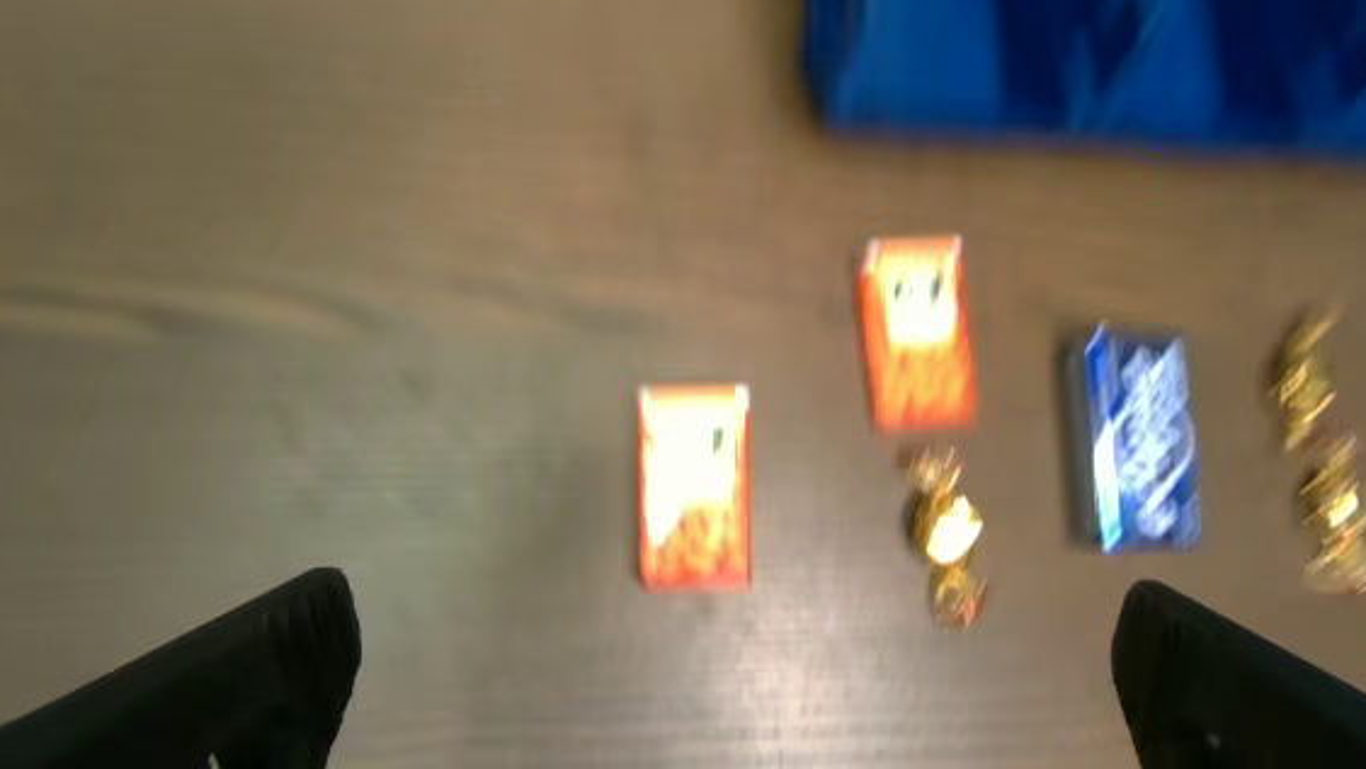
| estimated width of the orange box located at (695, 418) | 1.5 inches |
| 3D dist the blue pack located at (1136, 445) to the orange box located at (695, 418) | 6.3 inches |
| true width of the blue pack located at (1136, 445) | 1.7 inches |
